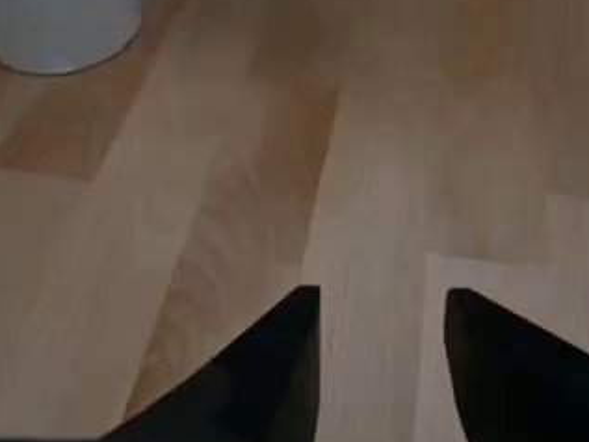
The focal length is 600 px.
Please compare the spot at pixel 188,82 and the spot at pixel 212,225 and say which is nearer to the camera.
The spot at pixel 212,225, by the look of it.
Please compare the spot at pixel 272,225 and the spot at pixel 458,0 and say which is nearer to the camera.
The spot at pixel 272,225, by the look of it.
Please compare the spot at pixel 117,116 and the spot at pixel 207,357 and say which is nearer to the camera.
The spot at pixel 207,357, by the look of it.
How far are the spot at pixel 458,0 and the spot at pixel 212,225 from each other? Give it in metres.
Roughly 0.180 meters.
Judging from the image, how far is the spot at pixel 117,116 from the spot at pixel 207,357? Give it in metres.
0.118 meters
